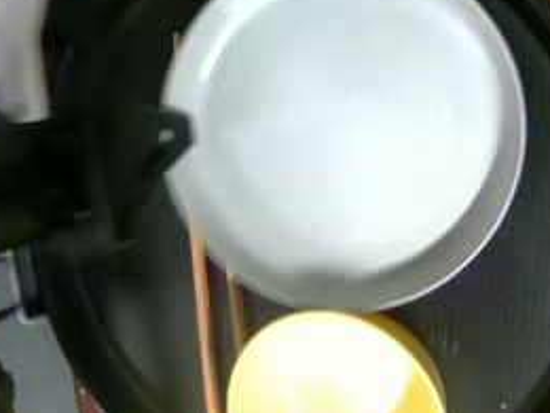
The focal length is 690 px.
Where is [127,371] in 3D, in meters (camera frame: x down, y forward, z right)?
(0.106, 0.469, -0.094)

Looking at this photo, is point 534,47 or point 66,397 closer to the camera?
point 534,47

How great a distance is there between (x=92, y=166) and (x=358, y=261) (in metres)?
0.169

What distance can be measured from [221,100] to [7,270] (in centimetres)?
17.5

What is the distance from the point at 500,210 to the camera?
34.8 cm

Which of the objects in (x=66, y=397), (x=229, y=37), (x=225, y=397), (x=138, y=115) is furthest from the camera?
(x=66, y=397)

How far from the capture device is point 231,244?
0.414 metres

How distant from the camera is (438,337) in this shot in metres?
0.374

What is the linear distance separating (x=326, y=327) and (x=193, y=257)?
10.0cm

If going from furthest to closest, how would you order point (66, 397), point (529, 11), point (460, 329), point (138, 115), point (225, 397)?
point (66, 397) > point (225, 397) > point (460, 329) > point (529, 11) > point (138, 115)

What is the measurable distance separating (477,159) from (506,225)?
0.037 metres

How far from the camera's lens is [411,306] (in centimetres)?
37.9

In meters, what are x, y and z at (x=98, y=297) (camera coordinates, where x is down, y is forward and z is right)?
(0.059, 0.472, -0.115)

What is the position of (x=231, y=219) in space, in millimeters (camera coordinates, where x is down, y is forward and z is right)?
(7, 413, -24)

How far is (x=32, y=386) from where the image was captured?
46.0 cm

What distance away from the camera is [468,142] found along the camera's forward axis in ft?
1.153

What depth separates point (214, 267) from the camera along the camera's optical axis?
1.407 ft

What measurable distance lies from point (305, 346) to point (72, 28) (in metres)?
0.205

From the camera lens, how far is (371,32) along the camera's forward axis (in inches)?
14.40

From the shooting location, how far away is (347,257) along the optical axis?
0.391 metres

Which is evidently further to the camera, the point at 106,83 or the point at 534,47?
the point at 106,83

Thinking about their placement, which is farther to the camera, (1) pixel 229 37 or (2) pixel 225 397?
(2) pixel 225 397

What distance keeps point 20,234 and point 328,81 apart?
0.186 metres
